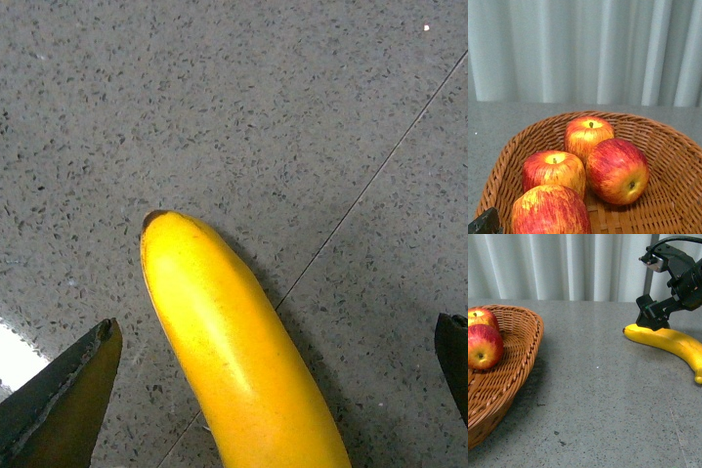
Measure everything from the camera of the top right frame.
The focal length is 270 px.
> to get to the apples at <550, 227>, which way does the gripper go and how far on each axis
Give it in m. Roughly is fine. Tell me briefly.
Should be 0.03 m left, 0.08 m down and 0.07 m forward.
